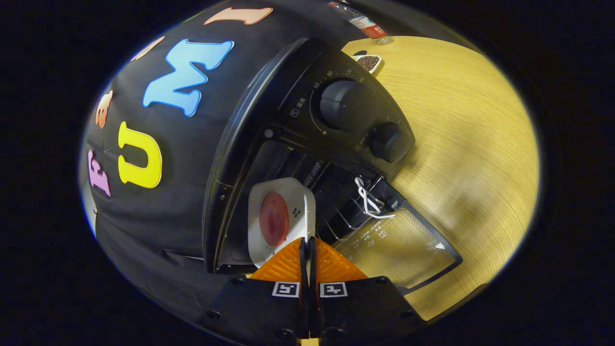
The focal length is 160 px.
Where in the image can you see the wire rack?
(343, 217)

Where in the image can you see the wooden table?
(471,144)

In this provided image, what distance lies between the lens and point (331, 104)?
8.0 cm

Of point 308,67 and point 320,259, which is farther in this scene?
point 320,259

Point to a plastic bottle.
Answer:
(360, 19)

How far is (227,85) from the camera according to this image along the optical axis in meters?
0.385

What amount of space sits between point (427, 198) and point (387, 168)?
0.230ft

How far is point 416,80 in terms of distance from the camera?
18.1 cm

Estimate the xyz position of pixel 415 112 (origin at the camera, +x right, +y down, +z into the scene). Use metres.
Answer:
(0.165, -0.114, 0.184)

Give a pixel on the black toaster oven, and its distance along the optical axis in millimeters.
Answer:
(289, 96), 75 millimeters

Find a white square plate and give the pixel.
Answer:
(298,202)

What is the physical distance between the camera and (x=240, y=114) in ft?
0.247

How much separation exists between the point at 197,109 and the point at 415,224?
0.665m

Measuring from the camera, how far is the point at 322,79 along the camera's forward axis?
0.075 metres

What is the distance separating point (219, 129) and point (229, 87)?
0.177m

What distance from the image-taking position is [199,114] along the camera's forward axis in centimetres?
39.4

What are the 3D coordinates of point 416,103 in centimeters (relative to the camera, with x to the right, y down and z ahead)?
(17.3, -13.6, 18.4)

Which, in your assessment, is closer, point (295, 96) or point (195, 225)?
point (295, 96)

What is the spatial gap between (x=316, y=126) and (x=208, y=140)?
0.537 metres

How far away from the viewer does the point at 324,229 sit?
0.205 m

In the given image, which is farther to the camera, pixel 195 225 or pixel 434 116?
pixel 195 225

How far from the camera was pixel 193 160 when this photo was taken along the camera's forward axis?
45.9 centimetres
